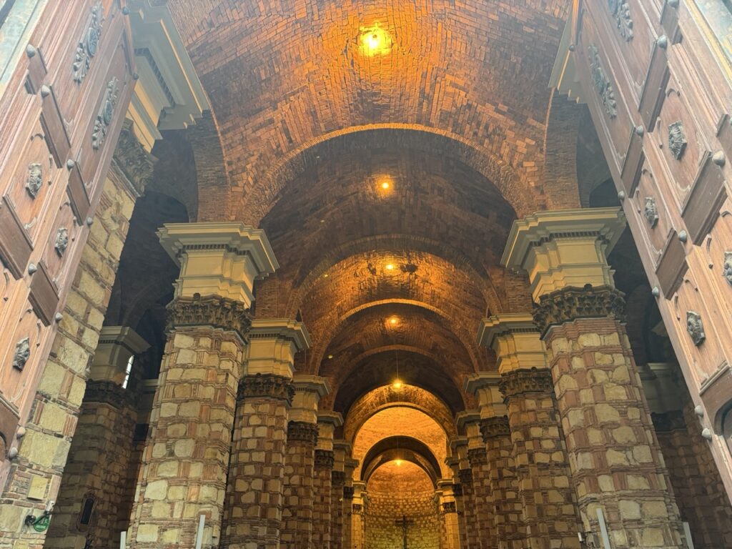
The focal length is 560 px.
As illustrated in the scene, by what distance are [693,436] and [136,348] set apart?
15154mm

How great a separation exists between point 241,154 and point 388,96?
3171mm

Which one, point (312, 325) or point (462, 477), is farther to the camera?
point (462, 477)

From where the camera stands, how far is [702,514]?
14.4 m

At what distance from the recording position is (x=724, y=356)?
286cm

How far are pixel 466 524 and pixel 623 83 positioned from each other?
2299 centimetres

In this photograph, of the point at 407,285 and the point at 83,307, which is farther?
the point at 407,285

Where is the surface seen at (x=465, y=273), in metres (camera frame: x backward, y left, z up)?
(-15.81, -2.81, 0.03)

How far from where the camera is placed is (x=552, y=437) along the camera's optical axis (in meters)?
11.4

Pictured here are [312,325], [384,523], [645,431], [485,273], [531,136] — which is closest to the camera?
[645,431]

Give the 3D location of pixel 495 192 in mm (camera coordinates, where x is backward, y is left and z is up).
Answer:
(-12656, -2909, 1845)

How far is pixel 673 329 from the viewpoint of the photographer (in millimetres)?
3572

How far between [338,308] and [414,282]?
2.78 m

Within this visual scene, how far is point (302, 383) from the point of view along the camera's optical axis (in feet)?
56.6

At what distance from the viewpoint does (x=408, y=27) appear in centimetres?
1032

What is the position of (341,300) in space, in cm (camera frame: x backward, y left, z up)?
(-1917, 84, -89)

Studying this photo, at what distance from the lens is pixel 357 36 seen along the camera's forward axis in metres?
10.4

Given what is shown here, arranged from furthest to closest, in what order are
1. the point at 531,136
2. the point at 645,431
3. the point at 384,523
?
the point at 384,523, the point at 531,136, the point at 645,431

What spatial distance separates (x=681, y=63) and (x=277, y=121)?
29.2 feet

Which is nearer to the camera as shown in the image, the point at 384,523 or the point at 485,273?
the point at 485,273

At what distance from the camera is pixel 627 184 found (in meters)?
4.15

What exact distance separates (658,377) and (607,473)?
9722 millimetres

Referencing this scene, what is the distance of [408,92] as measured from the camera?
11258 mm
